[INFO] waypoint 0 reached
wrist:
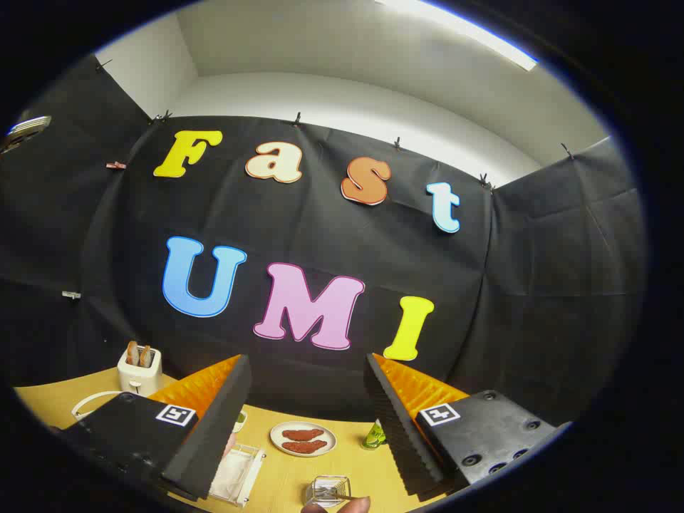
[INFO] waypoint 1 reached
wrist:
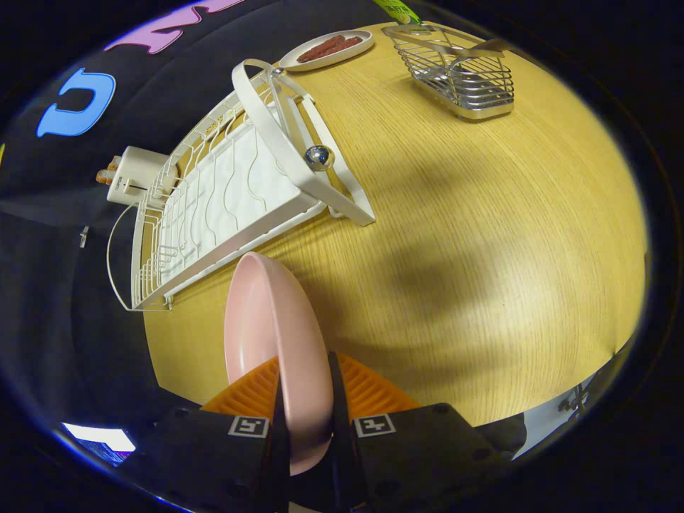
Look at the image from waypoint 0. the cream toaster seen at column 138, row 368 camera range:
0.38 m
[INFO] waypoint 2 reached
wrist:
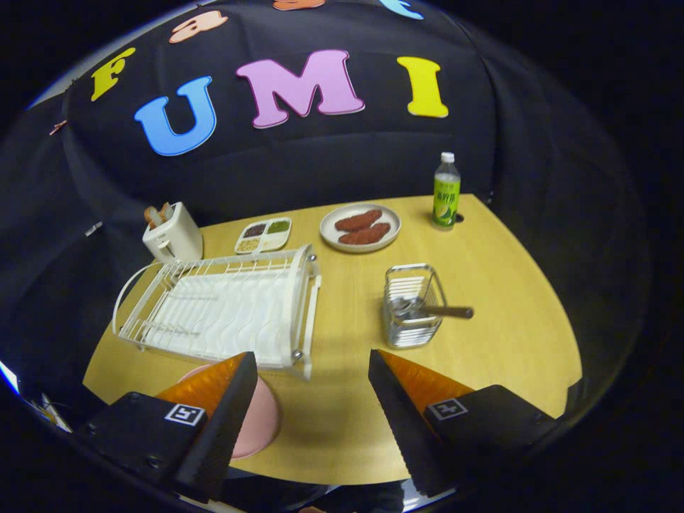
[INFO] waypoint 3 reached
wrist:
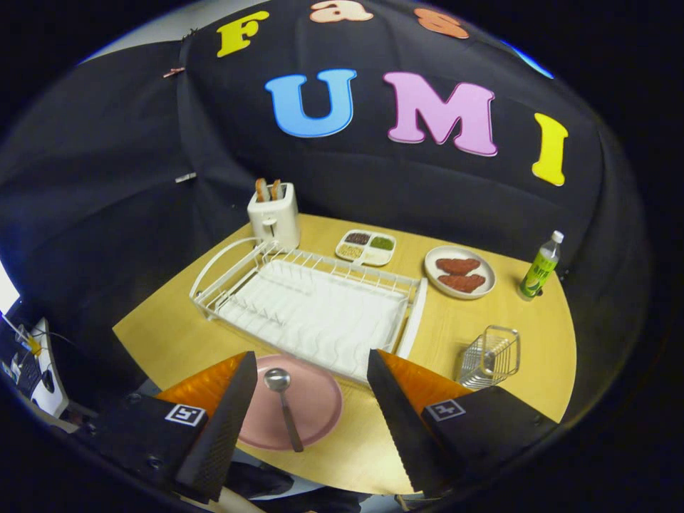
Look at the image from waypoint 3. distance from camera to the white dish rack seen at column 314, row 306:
0.47 m
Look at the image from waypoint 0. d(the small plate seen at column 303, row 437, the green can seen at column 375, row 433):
0.22 m
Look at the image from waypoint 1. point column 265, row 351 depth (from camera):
0.20 m
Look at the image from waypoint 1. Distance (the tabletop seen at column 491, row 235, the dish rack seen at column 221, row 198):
0.31 m
